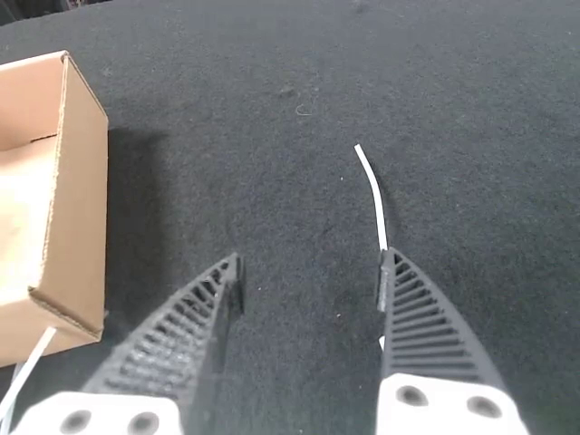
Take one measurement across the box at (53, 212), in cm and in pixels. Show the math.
True span ≈ 15.9 cm
Endpoints: (53, 53), (53, 352)
Apparent span = 352 − 53 = 299 px
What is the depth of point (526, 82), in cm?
26.5
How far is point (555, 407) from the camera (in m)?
0.159
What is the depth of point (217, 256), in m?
0.212
